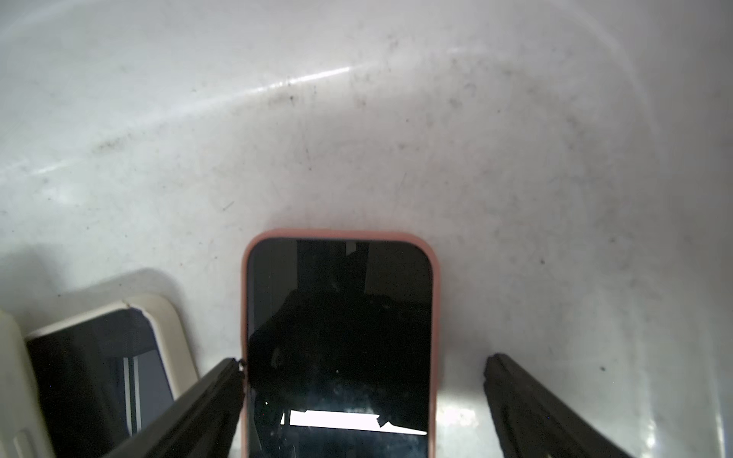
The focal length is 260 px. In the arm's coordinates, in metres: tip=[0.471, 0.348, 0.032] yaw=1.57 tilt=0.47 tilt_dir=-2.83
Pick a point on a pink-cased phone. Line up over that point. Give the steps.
Pink-cased phone: at (339, 316)
Where the gripper would land: (364, 371)
Gap right in the picture ≈ -0.009 m
Gap up in the picture ≈ 0.019 m
Picture right, in the arm's axes = (cos(yaw), sin(yaw)) = (cos(1.57), sin(1.57)) = (0.001, 1.000)
Picture up, in the arm's axes = (-sin(yaw), cos(yaw)) = (-1.000, 0.001)
Move = gap right × picture right + gap up × picture up = -0.009 × (0.001, 1.000) + 0.019 × (-1.000, 0.001) = (-0.019, -0.009) m
Goal = tip + move = (0.471, 0.348) + (-0.019, -0.009) = (0.452, 0.339) m
Length of the move = √((-0.019)² + (-0.009)²) = 0.021 m
Already lined up (within 0.02 m)? 0.021 ≥ 0.02, so no
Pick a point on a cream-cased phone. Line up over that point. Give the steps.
Cream-cased phone: at (99, 356)
Where the gripper would land: (364, 371)
Gap right in the picture ≈ -0.113 m
Gap up in the picture ≈ -0.002 m
Picture right, in the arm's axes = (cos(yaw), sin(yaw)) = (cos(1.57), sin(1.57)) = (0.001, 1.000)
Picture up, in the arm's axes = (-sin(yaw), cos(yaw)) = (-1.000, 0.001)
Move = gap right × picture right + gap up × picture up = -0.113 × (0.001, 1.000) + (-0.002) × (-1.000, 0.001) = (0.002, -0.113) m
Goal = tip + move = (0.471, 0.348) + (0.002, -0.113) = (0.473, 0.235) m
Length of the move = √(0.002² + (-0.113)²) = 0.113 m
Already lined up (within 0.02 m)? 0.113 ≥ 0.02, so no
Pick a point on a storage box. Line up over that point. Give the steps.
Storage box: at (396, 118)
Where the gripper would land: (364, 371)
Gap right in the picture ≈ 0.011 m
Gap up in the picture ≈ 0.087 m
Picture right, in the arm's axes = (cos(yaw), sin(yaw)) = (cos(1.57), sin(1.57)) = (0.001, 1.000)
Picture up, in the arm's axes = (-sin(yaw), cos(yaw)) = (-1.000, 0.001)
Move = gap right × picture right + gap up × picture up = 0.011 × (0.001, 1.000) + 0.087 × (-1.000, 0.001) = (-0.087, 0.011) m
Goal = tip + move = (0.471, 0.348) + (-0.087, 0.011) = (0.384, 0.359) m
Length of the move = √((-0.087)² + 0.011²) = 0.088 m
Already lined up (within 0.02 m)? 0.088 ≥ 0.02, so no
